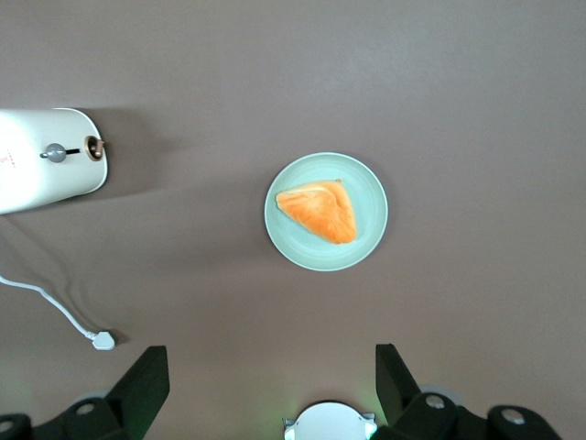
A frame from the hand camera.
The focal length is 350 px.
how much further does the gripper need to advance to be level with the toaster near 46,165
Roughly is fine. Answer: Roughly 30 centimeters.
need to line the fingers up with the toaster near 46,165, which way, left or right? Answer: Left, I think.
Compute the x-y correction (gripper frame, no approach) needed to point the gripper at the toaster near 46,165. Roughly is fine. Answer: You'd move 31 centimeters left and 9 centimeters up.
